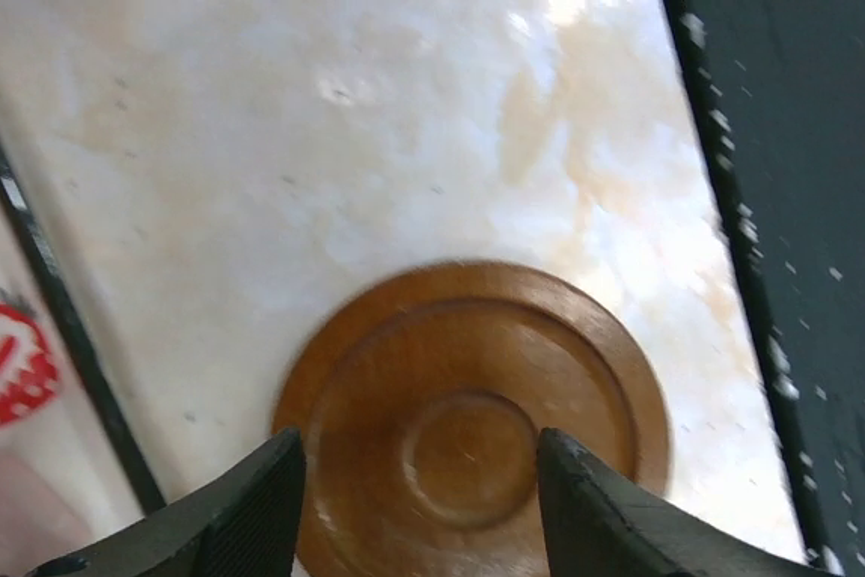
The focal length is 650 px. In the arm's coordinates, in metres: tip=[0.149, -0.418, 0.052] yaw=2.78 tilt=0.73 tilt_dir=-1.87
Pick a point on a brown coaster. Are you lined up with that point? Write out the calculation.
Brown coaster: at (473, 354)
Where the gripper would land if it went straight down: (426, 417)
Gap right in the image ≈ 0.013 m
Gap up in the image ≈ 0.018 m
Image right, in the arm's axes = (cos(yaw), sin(yaw)) = (cos(2.78), sin(2.78)) = (-0.935, 0.354)
Image up, in the arm's axes = (-sin(yaw), cos(yaw)) = (-0.354, -0.935)
Move = gap right × image right + gap up × image up = 0.013 × (-0.935, 0.354) + 0.018 × (-0.354, -0.935) = (-0.019, -0.012) m
Target = tip + move = (0.149, -0.418) + (-0.019, -0.012) = (0.130, -0.430) m
Length of the move = √((-0.019)² + (-0.012)²) = 0.022 m
Lined up (within 0.02 m)? 0.022 ≥ 0.02, so no
